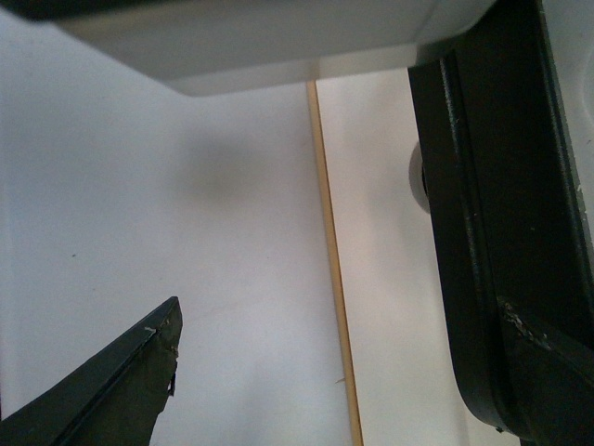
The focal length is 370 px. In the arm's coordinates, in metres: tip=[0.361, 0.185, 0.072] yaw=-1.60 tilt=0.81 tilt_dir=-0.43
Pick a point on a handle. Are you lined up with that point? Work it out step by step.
Handle: pixel (464, 213)
Where the gripper would land if it went straight down: (221, 306)
Offset right in the image ~ 0.027 m
Offset up in the image ~ 0.025 m
Image right, in the arm's axes = (cos(yaw), sin(yaw)) = (cos(-1.60), sin(-1.60)) = (-0.029, -1.000)
Image up, in the arm's axes = (-sin(yaw), cos(yaw)) = (1.000, -0.029)
Move = offset right * image right + offset up * image up = 0.027 * (-0.029, -1.000) + 0.025 * (1.000, -0.029) = (0.024, -0.028) m
Target = tip + move = (0.361, 0.185) + (0.024, -0.028) = (0.385, 0.157) m
Length of the move = sqrt(0.024**2 + (-0.028)**2) = 0.037 m
Lined up (within 0.02 m)? 0.037 >= 0.02, so no
